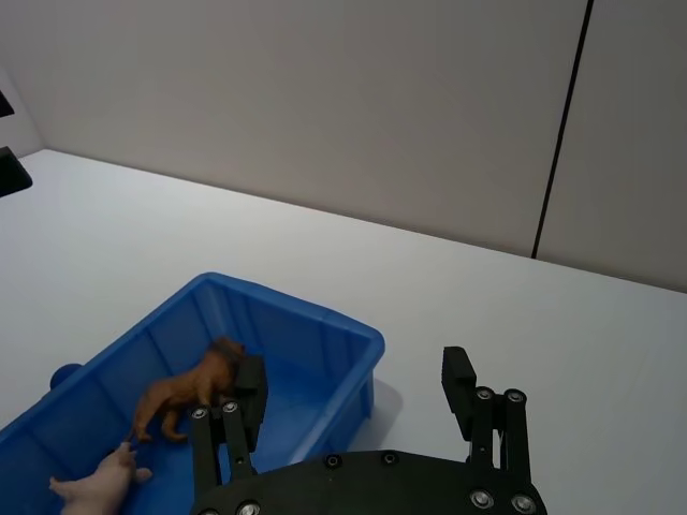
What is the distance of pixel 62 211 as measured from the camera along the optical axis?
0.651 m

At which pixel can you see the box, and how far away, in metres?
(323, 327), 0.311 metres

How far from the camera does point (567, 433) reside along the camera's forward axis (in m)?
0.296

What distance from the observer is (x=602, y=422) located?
0.983ft

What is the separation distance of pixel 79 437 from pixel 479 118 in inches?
16.81

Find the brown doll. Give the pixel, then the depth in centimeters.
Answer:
(184, 390), 31.6 centimeters

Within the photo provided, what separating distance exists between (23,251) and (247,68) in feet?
1.301

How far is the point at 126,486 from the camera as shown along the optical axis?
0.273m

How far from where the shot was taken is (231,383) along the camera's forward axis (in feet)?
1.069

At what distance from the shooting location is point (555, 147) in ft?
1.272

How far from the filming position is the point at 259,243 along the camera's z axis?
20.96 inches

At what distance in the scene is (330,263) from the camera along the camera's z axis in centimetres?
48.4

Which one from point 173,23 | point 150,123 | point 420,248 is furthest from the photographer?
point 150,123

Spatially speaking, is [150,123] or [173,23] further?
[150,123]

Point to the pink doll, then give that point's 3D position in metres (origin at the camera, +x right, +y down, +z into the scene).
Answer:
(100, 479), at (-0.153, 0.141, 0.266)

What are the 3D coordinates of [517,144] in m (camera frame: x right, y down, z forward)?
(0.170, -0.109, 0.404)

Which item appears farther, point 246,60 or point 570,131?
point 246,60

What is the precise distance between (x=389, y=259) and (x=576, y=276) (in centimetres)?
19.3

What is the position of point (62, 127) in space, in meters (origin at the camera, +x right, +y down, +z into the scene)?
(-0.549, -0.259, 0.825)

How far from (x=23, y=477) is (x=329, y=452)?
0.632 feet
